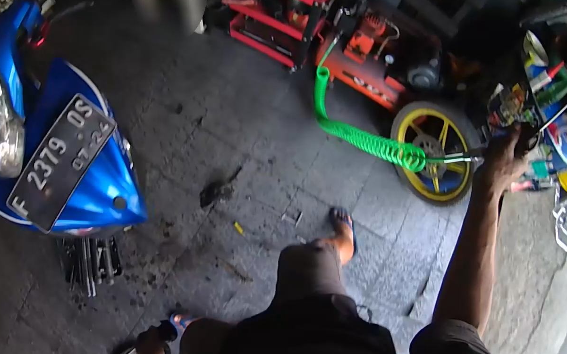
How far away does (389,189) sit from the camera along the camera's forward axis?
4.765ft

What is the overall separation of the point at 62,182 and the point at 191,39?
4.193ft

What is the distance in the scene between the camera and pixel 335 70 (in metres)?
1.39

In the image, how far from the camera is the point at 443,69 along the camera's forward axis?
1.18 metres

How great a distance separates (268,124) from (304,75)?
338mm

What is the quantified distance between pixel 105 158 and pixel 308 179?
1.00 metres

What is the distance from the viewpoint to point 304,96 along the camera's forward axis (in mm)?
1484

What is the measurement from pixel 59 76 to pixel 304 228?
3.761 feet

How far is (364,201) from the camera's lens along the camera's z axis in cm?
142.1

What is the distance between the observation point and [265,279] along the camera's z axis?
4.127 ft

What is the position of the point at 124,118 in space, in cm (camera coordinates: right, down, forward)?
(-79.8, -28.9, 129.1)

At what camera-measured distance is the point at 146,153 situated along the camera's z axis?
1.29m

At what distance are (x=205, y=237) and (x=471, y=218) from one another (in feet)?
3.62

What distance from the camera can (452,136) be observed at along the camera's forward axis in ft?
3.77

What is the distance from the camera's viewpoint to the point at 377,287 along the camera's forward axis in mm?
1319

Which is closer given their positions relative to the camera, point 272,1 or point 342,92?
point 272,1

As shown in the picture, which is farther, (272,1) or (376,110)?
(376,110)

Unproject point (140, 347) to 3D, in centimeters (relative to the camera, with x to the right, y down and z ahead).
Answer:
(-29.9, 38.9, 50.9)

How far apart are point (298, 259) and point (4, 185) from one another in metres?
0.72

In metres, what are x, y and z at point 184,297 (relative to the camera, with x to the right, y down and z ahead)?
(-0.429, 0.556, 1.184)
